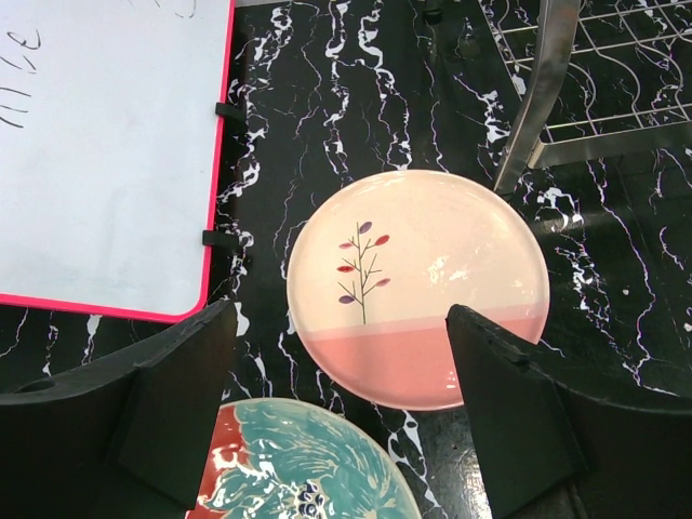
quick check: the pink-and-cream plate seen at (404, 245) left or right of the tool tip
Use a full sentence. The side of the gripper that the pink-and-cream plate seen at (404, 245) is on is the right.
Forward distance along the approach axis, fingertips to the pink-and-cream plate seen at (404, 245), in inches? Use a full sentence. The approach depth from the fingertips to the pink-and-cream plate seen at (404, 245) is about 6.5 in.
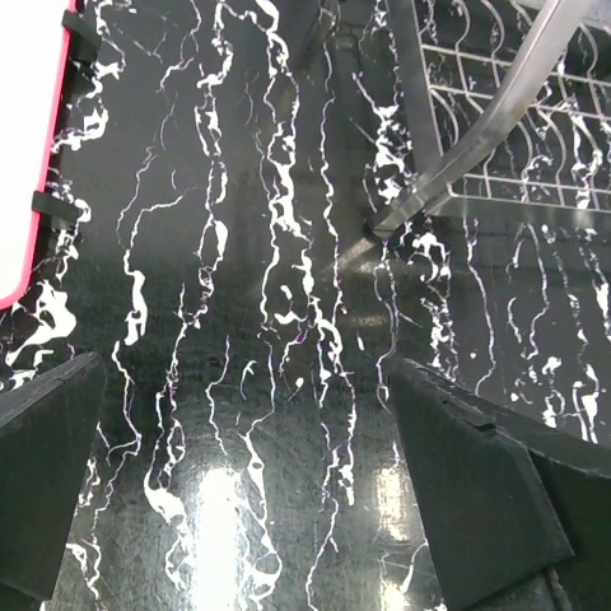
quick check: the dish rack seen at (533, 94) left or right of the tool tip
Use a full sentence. The side of the gripper that the dish rack seen at (533, 94) is on is the right.
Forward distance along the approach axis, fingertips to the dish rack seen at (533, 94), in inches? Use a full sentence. The approach depth from the fingertips to the dish rack seen at (533, 94) is about 7.2 in.
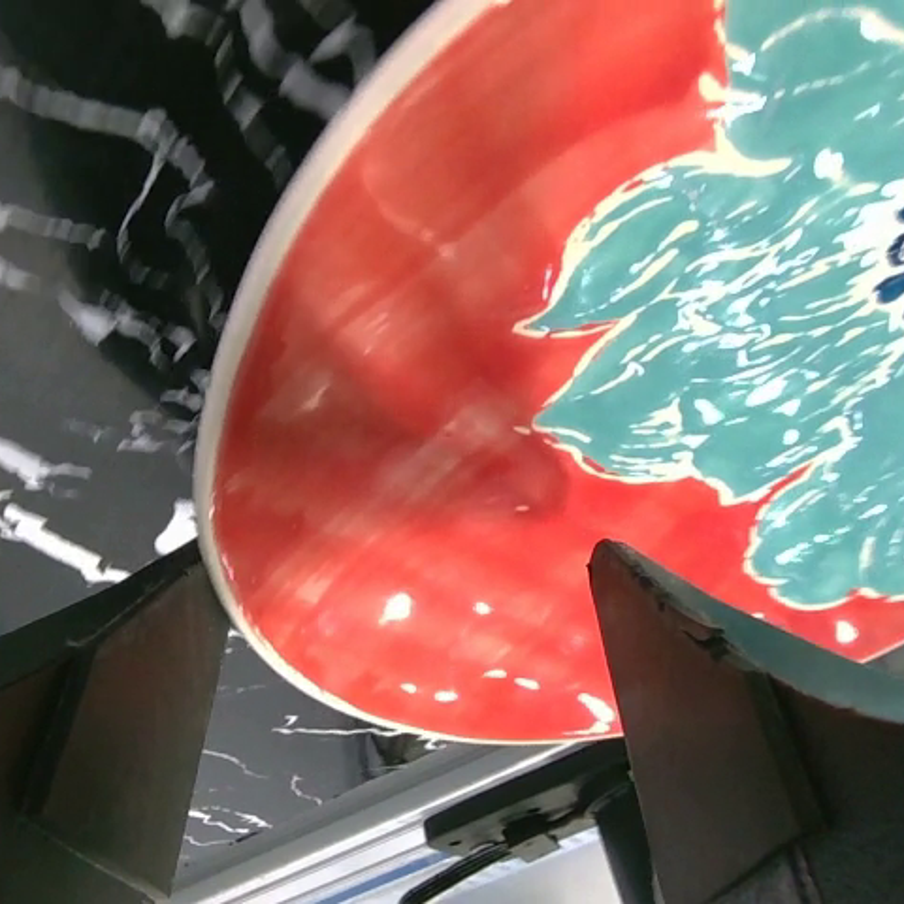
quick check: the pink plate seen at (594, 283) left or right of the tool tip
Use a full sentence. The side of the gripper that the pink plate seen at (594, 283) is on is the right.
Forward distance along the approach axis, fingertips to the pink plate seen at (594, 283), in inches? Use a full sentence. The approach depth from the fingertips to the pink plate seen at (594, 283) is about 0.8 in.
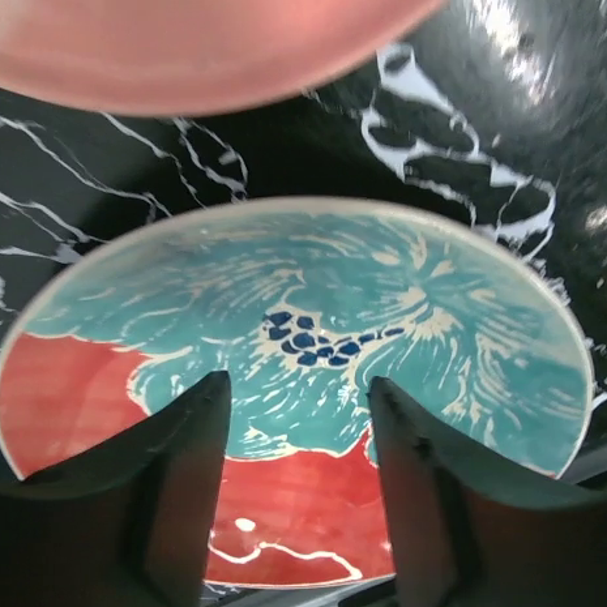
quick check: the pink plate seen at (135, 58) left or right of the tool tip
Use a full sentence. The side of the gripper that the pink plate seen at (135, 58) is on is the left.
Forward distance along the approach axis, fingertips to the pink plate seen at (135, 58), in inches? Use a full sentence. The approach depth from the fingertips to the pink plate seen at (135, 58) is about 1.9 in.
